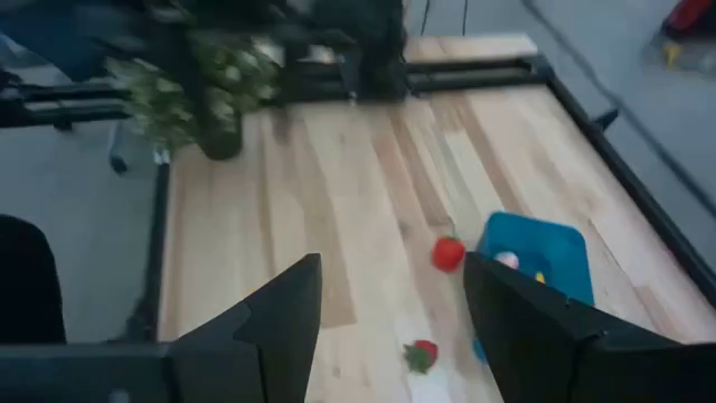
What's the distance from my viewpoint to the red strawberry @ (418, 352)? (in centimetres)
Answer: 40.8 cm
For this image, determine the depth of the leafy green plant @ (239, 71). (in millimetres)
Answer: 436 mm
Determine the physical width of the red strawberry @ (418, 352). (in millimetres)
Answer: 38 mm
